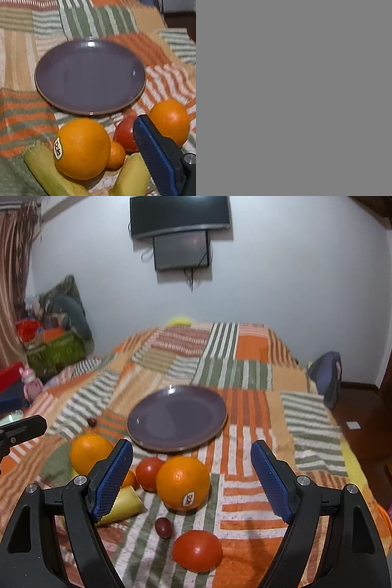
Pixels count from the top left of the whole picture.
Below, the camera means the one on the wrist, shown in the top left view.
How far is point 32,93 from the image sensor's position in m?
0.318

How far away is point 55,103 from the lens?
0.982ft

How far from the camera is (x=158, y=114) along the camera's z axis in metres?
0.245

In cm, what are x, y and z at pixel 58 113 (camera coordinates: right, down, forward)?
(-5.8, 2.3, 29.9)

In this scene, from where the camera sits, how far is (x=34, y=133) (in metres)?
0.264

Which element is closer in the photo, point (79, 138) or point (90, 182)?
point (79, 138)

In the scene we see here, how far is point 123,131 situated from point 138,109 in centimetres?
7.1

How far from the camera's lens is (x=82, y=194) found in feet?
0.617

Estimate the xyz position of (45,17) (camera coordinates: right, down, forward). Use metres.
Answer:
(-0.139, -0.215, 0.497)

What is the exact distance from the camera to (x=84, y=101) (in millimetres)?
312

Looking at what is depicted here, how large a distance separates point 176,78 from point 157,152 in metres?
0.312

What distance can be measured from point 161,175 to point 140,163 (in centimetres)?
14.5

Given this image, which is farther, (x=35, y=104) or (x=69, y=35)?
(x=69, y=35)

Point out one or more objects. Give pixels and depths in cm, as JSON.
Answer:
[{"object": "empty purple plate", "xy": [90, 76], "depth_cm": 35.5}]

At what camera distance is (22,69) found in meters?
0.356

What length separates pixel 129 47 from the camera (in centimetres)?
43.2

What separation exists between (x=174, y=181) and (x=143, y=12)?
24.31 inches
